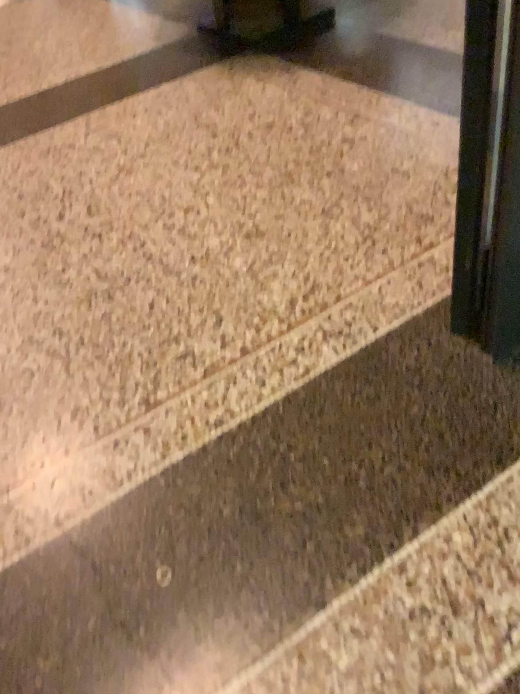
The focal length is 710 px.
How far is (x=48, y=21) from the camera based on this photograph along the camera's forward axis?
4.72 meters

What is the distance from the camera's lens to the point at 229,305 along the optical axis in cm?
210

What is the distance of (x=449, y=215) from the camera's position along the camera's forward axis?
2.32 m

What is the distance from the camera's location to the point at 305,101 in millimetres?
3168

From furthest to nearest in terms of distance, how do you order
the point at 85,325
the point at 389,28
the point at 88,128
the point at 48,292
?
the point at 389,28 → the point at 88,128 → the point at 48,292 → the point at 85,325

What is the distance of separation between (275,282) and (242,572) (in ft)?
3.24

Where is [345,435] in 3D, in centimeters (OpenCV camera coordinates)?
(20, 21, 165)

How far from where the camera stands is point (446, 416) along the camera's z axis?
5.42 ft

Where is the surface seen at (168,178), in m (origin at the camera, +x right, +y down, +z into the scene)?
(-0.36, -0.66, 2.77)

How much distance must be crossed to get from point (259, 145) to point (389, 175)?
2.01 feet

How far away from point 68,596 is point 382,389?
34.0 inches

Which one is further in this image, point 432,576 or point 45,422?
point 45,422

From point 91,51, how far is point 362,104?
6.38ft

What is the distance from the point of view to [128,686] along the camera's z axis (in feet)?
4.17

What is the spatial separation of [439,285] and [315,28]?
2.57m

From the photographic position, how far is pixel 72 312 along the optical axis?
7.16ft

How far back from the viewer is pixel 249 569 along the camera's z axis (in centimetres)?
142

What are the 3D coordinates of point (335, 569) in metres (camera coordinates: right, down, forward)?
(0.15, 0.44, 1.39)

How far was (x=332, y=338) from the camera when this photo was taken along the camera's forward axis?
192 cm

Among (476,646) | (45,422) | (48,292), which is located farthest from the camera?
(48,292)

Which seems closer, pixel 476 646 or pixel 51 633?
pixel 476 646

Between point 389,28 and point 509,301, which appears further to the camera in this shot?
point 389,28

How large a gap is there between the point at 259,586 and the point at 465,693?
42 centimetres
